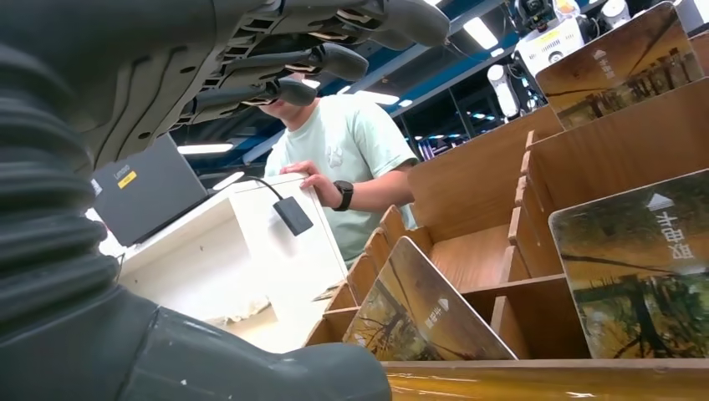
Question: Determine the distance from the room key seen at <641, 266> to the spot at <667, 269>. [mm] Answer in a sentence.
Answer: I'd say 4 mm.

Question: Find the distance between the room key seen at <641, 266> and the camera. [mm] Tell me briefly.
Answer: Close to 81 mm.

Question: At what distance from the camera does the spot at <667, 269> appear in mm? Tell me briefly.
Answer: Around 78 mm.

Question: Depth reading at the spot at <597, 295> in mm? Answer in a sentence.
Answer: The spot at <597, 295> sits about 85 mm away.

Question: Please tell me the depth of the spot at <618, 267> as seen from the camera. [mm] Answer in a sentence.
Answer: The camera is 83 mm from the spot at <618, 267>.

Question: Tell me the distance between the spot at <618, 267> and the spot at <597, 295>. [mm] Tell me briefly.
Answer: Around 8 mm.

